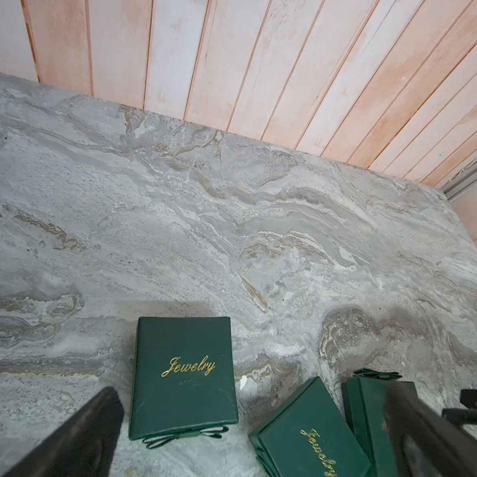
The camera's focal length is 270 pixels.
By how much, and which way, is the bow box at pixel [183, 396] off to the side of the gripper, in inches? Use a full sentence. Lining my fingers up with the bow box at pixel [183, 396] takes a sideways move of 2.2in to the left.
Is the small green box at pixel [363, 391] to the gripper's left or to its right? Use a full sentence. The small green box at pixel [363, 391] is positioned to the gripper's right.
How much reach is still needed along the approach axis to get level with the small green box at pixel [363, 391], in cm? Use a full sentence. For the fingertips to be even with the small green box at pixel [363, 391], the arm must advance 12.3cm.
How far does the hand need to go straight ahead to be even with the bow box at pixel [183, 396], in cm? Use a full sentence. In the gripper's forward direction, the gap from the tips to the bow box at pixel [183, 396] measures 7.7cm.
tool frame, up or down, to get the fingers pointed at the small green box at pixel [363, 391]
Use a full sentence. In the tool frame, pointing straight at the small green box at pixel [363, 391] requires the gripper to move down.
